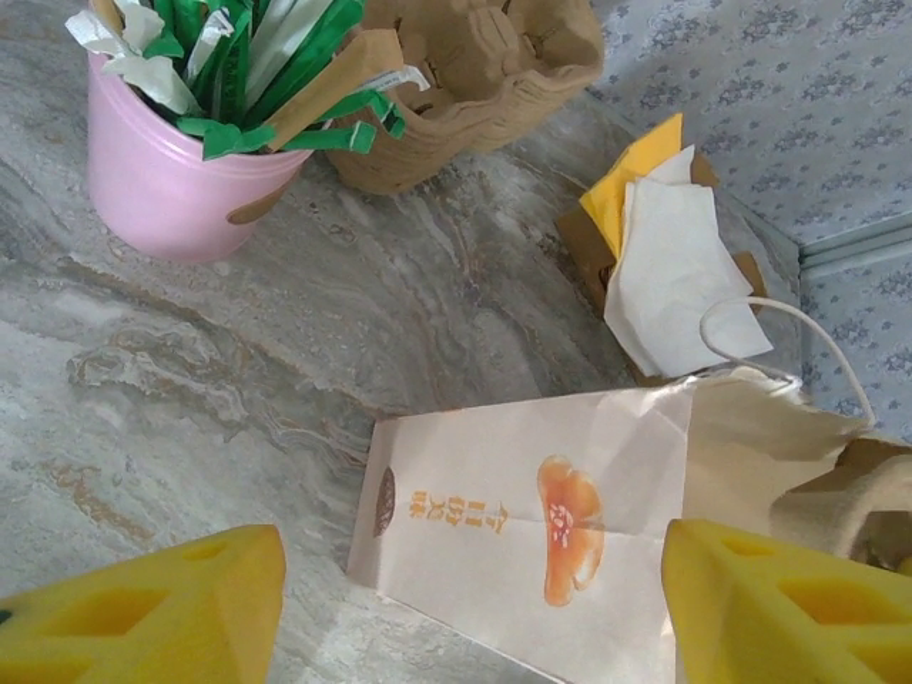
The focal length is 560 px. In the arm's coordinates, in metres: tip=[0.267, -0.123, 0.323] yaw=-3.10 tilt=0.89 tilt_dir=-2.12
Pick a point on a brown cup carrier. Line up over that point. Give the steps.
Brown cup carrier: pixel (502, 63)
Where the gripper would land: (185, 506)
Error right in the image ≈ 0.141 m
Error up in the image ≈ 0.289 m
Image right, in the arm's axes = (cos(yaw), sin(yaw)) = (cos(-3.10), sin(-3.10)) = (-0.999, -0.042)
Image up, in the arm's axes = (-sin(yaw), cos(yaw)) = (0.042, -0.999)
Move = error right × image right + error up × image up = 0.141 × (-0.999, -0.042) + 0.289 × (0.042, -0.999) = (-0.129, -0.295) m
New position = tip + move = (0.267, -0.123) + (-0.129, -0.295) = (0.138, -0.418) m
Distance to move = √((-0.129)² + (-0.295)²) = 0.322 m
Lined up before moving (within 0.02 m)? 0.322 ≥ 0.02, so no
